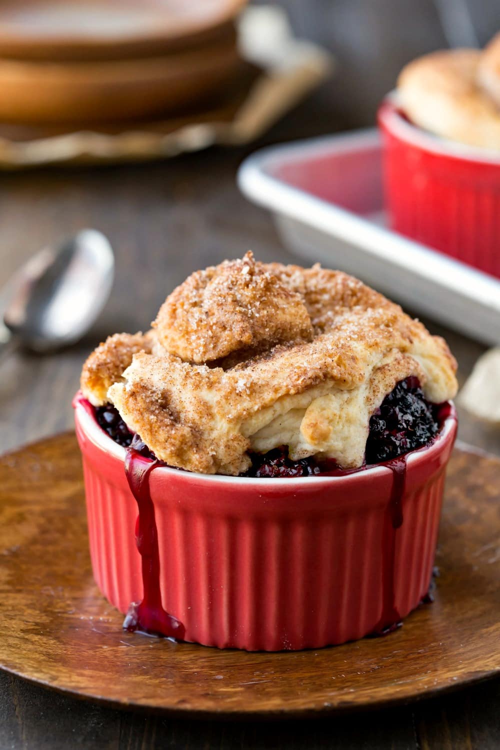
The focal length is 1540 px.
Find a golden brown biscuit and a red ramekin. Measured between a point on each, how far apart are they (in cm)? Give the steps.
Golden brown biscuit: pixel (274, 376), depth ~ 39.4 cm
Red ramekin: pixel (264, 545), depth ~ 39.9 cm
Gap across the image ~ 4.4 cm
Depth gap = 39.9 - 39.4 = 0.5 cm
Straight-line distance = sqrt(gap across the image**2 + depth gap**2) = sqrt(4.4**2 + 0.5**2) = 4.4 cm
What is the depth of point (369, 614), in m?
0.410
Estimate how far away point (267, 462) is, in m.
0.395
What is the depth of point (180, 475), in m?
0.391
